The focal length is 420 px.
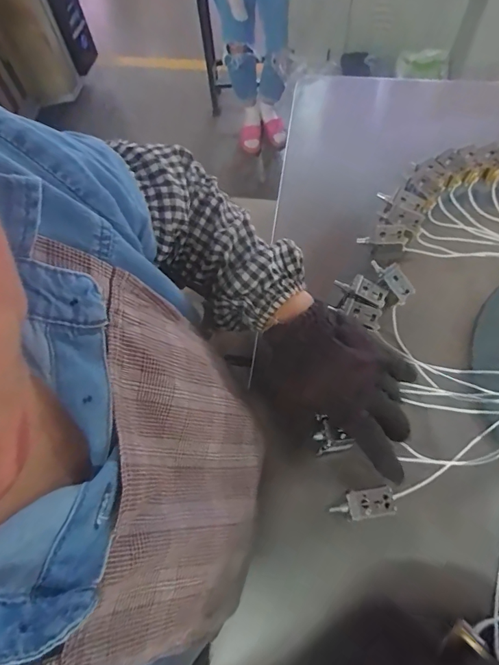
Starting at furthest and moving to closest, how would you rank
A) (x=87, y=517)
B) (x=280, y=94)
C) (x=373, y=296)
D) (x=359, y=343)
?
1. (x=280, y=94)
2. (x=373, y=296)
3. (x=359, y=343)
4. (x=87, y=517)

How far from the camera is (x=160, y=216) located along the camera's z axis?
1.133ft

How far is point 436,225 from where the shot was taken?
1.781 feet

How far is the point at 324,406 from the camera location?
0.356 m

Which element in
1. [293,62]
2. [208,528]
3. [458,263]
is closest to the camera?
[208,528]

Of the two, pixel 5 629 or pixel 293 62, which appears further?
pixel 293 62

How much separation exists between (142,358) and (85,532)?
100 millimetres

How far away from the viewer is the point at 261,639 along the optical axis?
385mm

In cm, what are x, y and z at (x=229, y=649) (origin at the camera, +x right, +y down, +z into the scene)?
(-1.7, 28.1, 37.0)

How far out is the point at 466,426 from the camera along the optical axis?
41.8 centimetres

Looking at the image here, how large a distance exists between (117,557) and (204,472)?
8.6 cm

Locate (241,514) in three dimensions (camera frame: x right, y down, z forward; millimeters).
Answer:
(-6, 131, 299)

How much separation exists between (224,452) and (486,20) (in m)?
1.309

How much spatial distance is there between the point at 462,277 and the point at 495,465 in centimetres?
23.2

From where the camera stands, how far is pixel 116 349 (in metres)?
0.241

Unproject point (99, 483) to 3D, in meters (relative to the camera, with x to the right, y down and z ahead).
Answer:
(-0.073, 0.074, 0.203)

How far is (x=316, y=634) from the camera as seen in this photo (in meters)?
0.376

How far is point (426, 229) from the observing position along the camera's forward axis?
1.790 feet

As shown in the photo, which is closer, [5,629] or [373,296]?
[5,629]

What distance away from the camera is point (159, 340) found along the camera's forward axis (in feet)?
0.896

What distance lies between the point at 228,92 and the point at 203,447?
2.199 meters

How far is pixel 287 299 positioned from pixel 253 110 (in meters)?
2.003

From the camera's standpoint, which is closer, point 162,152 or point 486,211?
point 162,152
